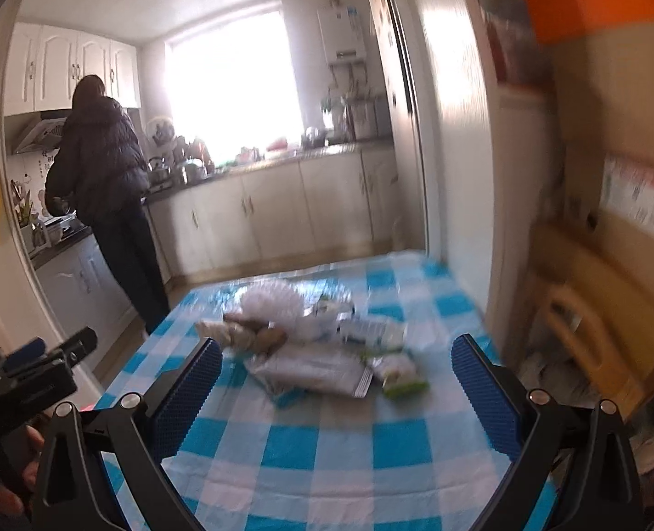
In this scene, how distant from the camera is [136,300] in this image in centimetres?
132.9

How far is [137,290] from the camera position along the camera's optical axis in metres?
1.318

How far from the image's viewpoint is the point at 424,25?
0.369m

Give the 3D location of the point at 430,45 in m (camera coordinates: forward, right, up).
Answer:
(0.381, 0.187, 0.408)

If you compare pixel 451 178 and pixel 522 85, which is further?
pixel 451 178

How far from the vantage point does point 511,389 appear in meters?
0.065

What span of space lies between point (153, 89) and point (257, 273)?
199.3cm

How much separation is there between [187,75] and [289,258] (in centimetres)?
195.3

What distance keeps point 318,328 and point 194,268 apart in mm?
1987

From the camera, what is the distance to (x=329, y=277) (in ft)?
1.778

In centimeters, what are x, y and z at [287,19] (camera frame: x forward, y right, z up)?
(171.3, -36.8, 208.1)

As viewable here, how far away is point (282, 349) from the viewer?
35.5 cm

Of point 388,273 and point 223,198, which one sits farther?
point 223,198

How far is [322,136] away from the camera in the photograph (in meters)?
1.872

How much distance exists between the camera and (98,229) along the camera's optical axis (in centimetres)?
106.5

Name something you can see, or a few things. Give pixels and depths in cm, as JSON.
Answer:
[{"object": "white crumpled bag", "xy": [271, 300], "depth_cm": 39.8}, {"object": "trash", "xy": [310, 341], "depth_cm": 37.2}, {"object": "flat silvery wrapper", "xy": [310, 371], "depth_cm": 31.7}, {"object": "plastic bottle", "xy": [374, 327], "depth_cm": 35.0}, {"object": "green-and-white packet", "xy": [400, 376], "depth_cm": 28.3}, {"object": "counter", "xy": [338, 470], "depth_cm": 19.6}]

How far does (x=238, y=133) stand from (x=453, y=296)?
2317 mm

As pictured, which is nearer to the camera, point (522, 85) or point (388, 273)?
point (522, 85)
